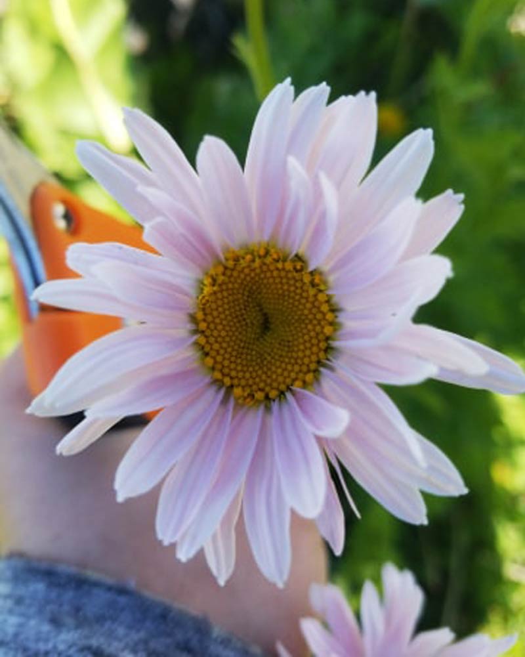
Camera distance of the flower disc florets at x=264, y=323? In m, please. Answer: 0.164
If you measured the pink-tinged petal at x=268, y=511 with a tape, what would you get along its longest side? In m, please. Answer: 0.021
In the real world, how wide is the flower disc florets at x=264, y=323? In m, please. Answer: 0.018
